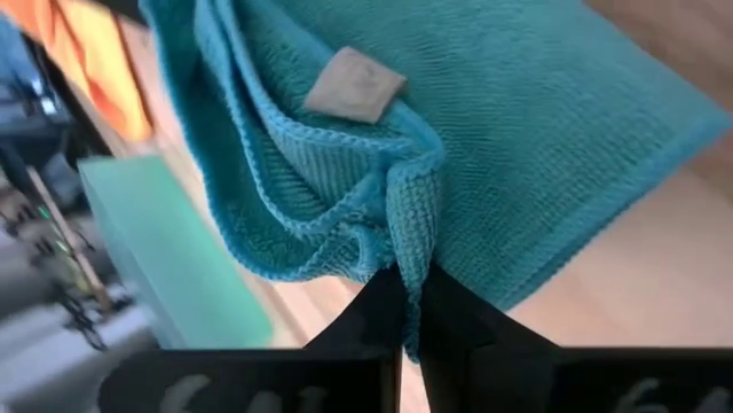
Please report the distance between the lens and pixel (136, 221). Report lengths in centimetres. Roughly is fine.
The distance between the lens and pixel (136, 221) is 33 centimetres.

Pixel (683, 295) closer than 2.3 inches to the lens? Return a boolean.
False

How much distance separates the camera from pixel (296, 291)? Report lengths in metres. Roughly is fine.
The z-distance from the camera to pixel (296, 291) is 0.27 metres.

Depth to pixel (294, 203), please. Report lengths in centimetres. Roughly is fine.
The camera sees pixel (294, 203) at a depth of 11 centimetres.

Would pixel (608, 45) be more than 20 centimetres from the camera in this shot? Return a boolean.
False

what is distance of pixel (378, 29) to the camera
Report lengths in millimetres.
The z-distance from the camera to pixel (378, 29) is 118 millimetres.

